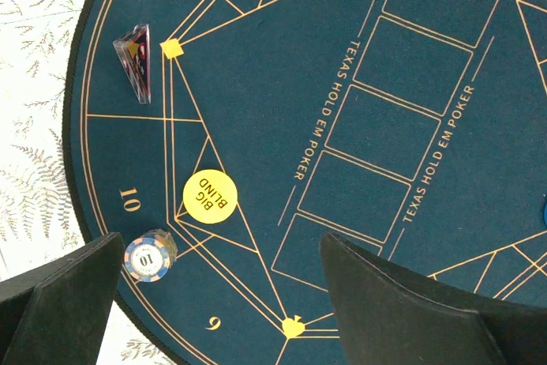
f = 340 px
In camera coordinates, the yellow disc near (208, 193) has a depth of 314mm.
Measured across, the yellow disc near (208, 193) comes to 50mm.
